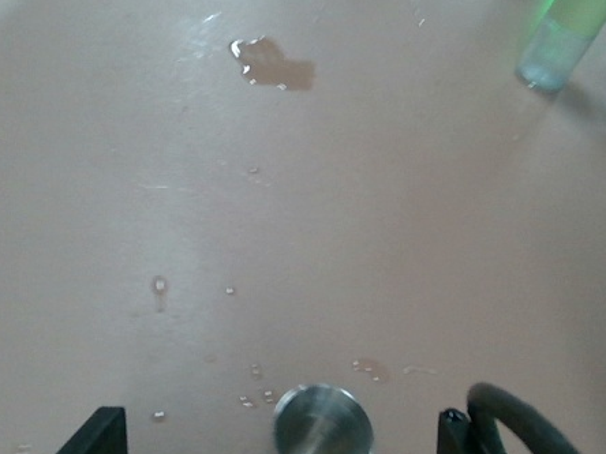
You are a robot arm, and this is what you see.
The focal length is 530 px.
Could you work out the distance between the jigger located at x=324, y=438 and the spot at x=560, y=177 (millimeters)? roughly 483mm
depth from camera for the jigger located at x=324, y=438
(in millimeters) roughly 262mm
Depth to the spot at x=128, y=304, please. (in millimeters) roughly 396mm
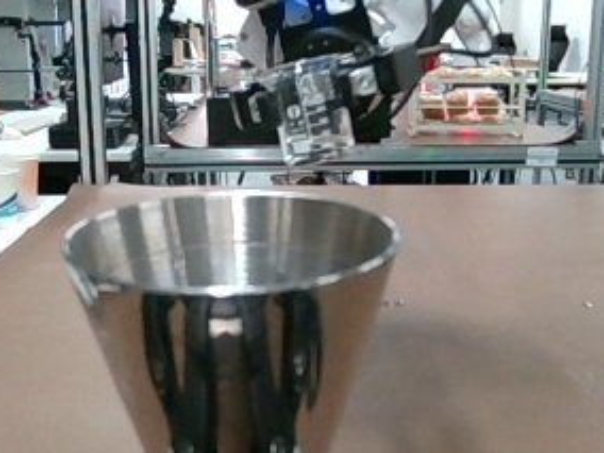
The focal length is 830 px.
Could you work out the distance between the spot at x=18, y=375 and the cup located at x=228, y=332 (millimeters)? roughly 617mm
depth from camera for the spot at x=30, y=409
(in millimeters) roughly 608mm
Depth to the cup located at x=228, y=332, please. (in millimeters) roughly 107mm
